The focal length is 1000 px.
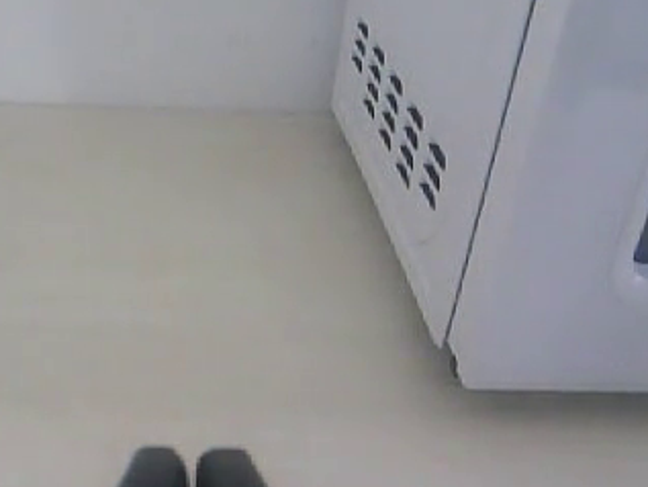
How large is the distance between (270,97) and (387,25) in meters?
0.140

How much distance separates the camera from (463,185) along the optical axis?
16.79 inches

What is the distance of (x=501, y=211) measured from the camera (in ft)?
1.264

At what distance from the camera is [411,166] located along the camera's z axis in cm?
50.1

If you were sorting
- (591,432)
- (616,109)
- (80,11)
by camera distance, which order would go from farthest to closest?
(80,11)
(591,432)
(616,109)

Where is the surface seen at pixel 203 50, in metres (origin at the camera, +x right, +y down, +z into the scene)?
(-0.077, -0.123, 0.643)

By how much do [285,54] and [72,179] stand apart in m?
0.166

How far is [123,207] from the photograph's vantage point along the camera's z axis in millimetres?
553

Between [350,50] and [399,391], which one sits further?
[350,50]

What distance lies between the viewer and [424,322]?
1.610 ft

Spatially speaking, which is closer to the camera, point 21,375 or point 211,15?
point 21,375

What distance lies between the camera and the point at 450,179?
0.442 m

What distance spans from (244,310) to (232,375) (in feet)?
0.174

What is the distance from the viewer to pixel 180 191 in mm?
577

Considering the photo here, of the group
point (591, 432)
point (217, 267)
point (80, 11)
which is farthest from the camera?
point (80, 11)

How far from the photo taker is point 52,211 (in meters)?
0.538

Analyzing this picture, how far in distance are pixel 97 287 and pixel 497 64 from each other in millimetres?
213

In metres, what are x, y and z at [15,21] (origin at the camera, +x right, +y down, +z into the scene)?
(-0.190, -0.137, 0.613)

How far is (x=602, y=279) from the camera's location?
39.3 cm

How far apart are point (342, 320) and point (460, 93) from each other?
12.0 cm

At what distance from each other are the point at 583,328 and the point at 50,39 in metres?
0.383

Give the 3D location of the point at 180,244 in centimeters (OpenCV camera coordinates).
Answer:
(-7.5, 0.0, 52.6)

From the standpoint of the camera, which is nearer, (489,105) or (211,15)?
(489,105)
